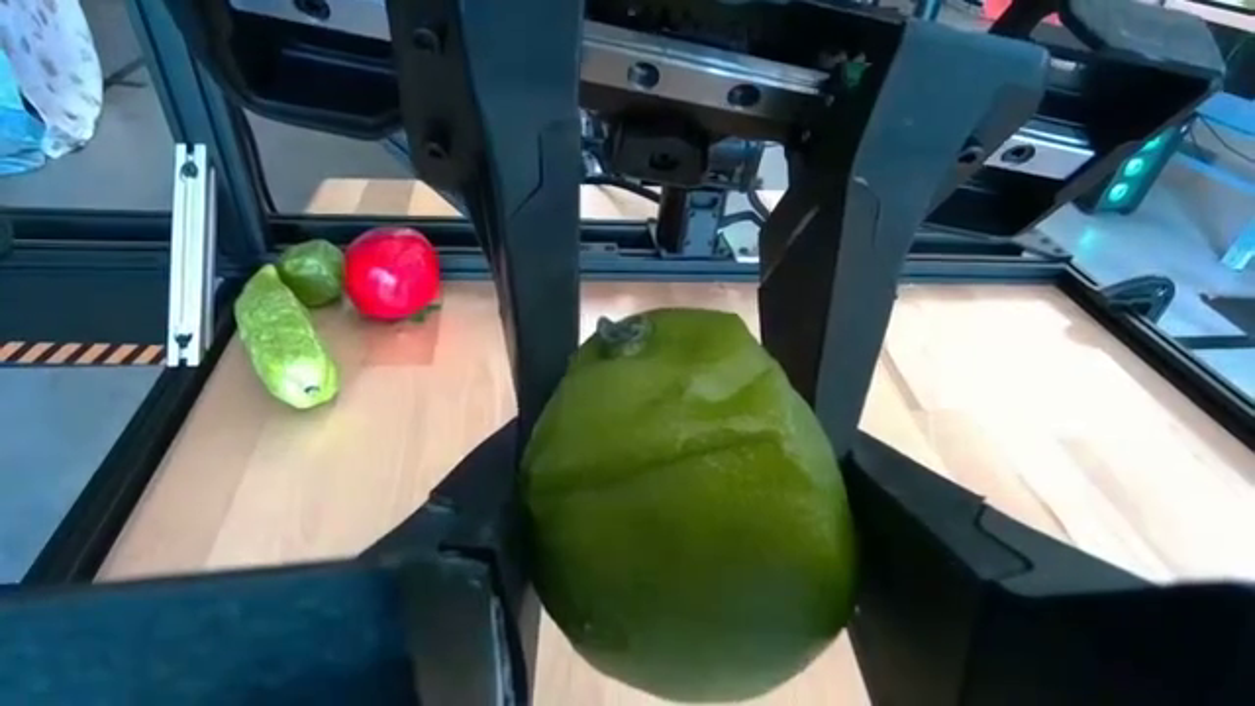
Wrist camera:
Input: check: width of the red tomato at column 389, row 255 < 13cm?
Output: yes
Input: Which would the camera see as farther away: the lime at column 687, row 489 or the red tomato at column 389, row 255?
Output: red tomato
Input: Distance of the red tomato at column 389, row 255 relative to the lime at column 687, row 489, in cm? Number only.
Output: 43.0
